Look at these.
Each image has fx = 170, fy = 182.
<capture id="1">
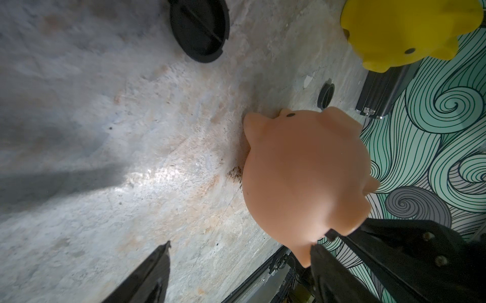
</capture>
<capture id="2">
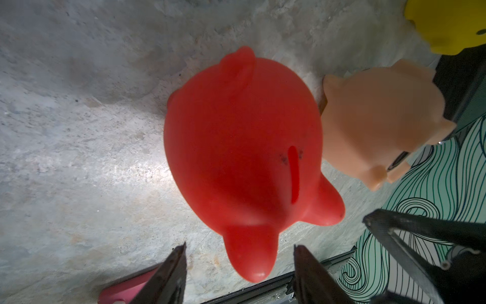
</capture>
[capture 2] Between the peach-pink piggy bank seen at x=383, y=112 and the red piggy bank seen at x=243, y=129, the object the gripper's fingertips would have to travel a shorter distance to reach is the red piggy bank.
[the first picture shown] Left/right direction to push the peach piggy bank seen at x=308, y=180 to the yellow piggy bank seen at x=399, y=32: right.
